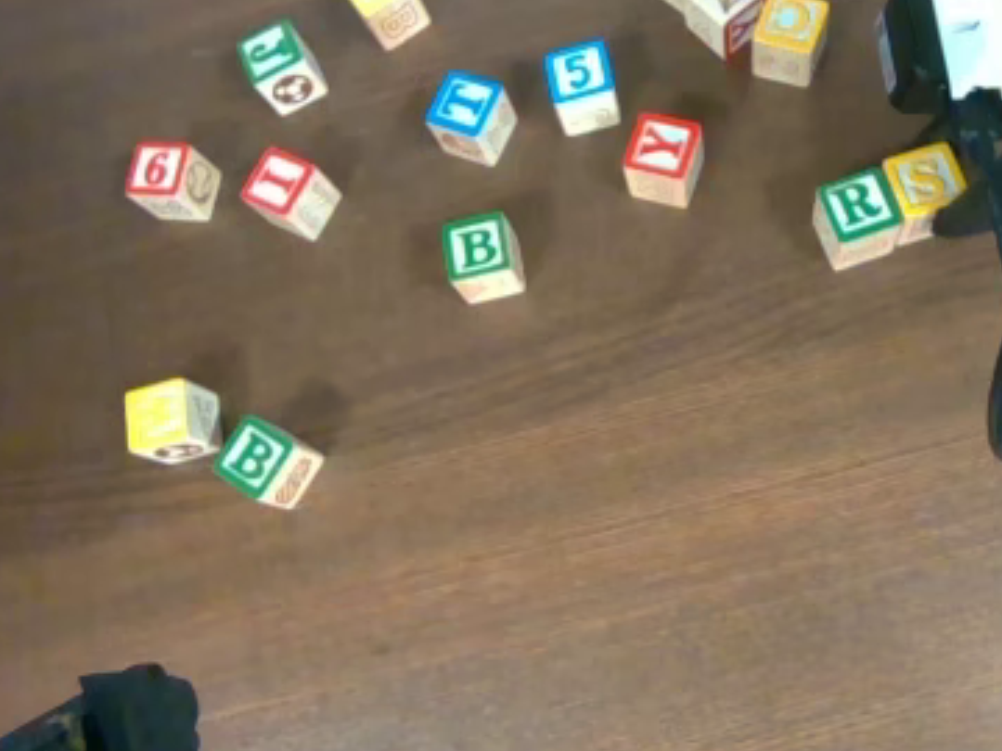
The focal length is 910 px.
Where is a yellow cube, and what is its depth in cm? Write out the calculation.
Position in the image: (168, 415)
Edges: (172, 379), (172, 463)
Span in the image = 463 - 379 = 84 px
Physical span ≈ 4.0 cm
Depth = focal length · physical span / span in the image = 910 · 4.0 / 84 = 43.3 cm
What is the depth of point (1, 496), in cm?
45.2
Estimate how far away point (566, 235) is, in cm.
45.0
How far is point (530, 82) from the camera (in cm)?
47.5
